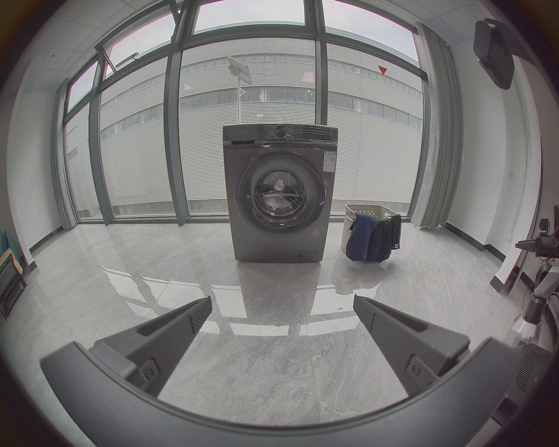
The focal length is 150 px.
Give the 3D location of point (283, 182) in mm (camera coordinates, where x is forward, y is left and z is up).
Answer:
(792, -25, 216)

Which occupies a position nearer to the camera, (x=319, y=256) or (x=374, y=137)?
(x=319, y=256)

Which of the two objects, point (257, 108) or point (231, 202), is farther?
point (257, 108)

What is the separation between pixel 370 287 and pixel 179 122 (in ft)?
7.128

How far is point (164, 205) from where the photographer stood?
1562 mm

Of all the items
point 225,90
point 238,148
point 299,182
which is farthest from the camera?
point 225,90

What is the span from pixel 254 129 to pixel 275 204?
0.412 metres

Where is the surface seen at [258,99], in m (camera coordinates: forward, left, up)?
(1.173, 0.188, 1.168)

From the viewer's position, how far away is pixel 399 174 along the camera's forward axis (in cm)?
153.1

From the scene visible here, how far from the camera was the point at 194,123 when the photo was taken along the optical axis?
1.234 m

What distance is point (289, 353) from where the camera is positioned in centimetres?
48.3

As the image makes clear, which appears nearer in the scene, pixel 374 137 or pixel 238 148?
pixel 238 148

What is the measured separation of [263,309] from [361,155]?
5.569 feet

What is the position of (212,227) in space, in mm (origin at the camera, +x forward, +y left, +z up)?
(1507, 698, -44)

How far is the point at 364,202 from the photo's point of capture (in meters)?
1.668

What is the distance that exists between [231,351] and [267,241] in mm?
612

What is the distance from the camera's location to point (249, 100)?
3.851 ft

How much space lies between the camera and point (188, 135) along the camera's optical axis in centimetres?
128.0

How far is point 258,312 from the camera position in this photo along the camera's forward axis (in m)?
0.660

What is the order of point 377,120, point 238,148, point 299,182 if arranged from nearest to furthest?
point 238,148, point 299,182, point 377,120

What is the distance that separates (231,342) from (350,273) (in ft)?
2.564

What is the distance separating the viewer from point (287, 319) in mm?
630

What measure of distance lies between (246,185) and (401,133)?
1.917 m
